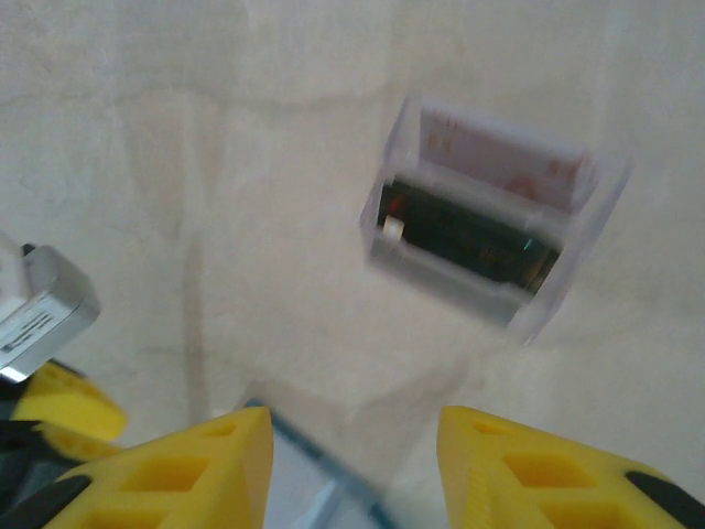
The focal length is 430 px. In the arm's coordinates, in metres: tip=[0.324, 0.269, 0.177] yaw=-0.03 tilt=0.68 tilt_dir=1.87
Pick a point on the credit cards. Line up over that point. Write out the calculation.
Credit cards: at (463, 237)
Spot straight below the gripper: (427, 376)
Offset right in the picture ≈ 0.025 m
Offset up in the picture ≈ 0.069 m
Picture right, in the arm's axes = (cos(yaw), sin(yaw)) = (cos(-0.03), sin(-0.03)) = (1.000, -0.030)
Picture up, in the arm's axes = (-sin(yaw), cos(yaw)) = (0.030, 1.000)
Move = offset right * picture right + offset up * picture up = 0.025 * (1.000, -0.030) + 0.069 * (0.030, 1.000) = (0.027, 0.068) m
Goal = tip + move = (0.324, 0.269) + (0.027, 0.068) = (0.351, 0.337) m
Length of the move = sqrt(0.027^2 + 0.068^2) = 0.073 m
Lined up before the move (within 0.02 m)? 0.073 >= 0.02, so no
